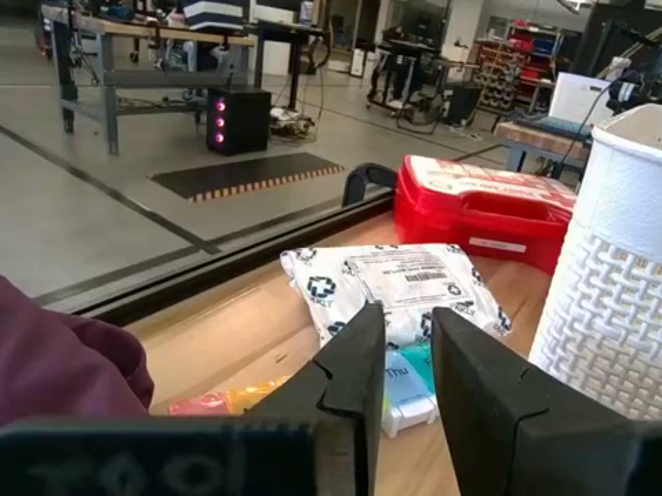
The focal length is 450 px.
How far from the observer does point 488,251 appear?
0.524 metres

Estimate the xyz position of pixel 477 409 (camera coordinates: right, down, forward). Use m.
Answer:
(0.024, 0.026, 0.070)

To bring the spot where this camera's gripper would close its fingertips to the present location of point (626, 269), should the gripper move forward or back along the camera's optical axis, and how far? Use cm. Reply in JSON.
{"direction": "forward", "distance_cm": 10.4}

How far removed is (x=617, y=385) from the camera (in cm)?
23.6

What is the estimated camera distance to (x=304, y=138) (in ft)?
14.491

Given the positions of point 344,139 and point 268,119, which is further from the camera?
point 344,139

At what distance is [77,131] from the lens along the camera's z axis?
3608mm

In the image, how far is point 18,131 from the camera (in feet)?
11.123

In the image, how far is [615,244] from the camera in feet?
0.689

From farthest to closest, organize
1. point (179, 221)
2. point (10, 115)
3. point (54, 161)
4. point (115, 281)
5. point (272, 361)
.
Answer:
point (10, 115), point (54, 161), point (179, 221), point (115, 281), point (272, 361)

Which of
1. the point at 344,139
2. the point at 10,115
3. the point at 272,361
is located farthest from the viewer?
the point at 344,139

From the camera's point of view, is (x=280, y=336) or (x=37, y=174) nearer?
(x=280, y=336)

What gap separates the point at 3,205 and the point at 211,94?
1.731m

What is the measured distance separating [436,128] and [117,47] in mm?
3419

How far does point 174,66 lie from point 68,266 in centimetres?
230.0

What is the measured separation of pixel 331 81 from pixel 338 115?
830 mm

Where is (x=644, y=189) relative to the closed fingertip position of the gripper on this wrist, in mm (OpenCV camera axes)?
(124, -47, 84)

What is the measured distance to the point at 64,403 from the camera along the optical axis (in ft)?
0.677

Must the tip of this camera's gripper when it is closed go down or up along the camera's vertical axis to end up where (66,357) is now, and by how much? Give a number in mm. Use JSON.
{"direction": "down", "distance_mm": 34}

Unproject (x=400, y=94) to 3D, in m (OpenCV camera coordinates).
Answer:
(0.893, -1.958, 5.635)

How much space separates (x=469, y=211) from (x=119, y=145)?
3.499 m

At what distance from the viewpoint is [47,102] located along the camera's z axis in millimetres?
4178

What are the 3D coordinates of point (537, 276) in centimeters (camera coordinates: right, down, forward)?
(24.4, 3.3, 50.7)

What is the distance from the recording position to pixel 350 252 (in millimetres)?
407

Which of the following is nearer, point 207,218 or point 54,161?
point 207,218

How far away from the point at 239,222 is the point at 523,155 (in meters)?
1.578

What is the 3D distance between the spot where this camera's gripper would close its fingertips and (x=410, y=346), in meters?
0.244
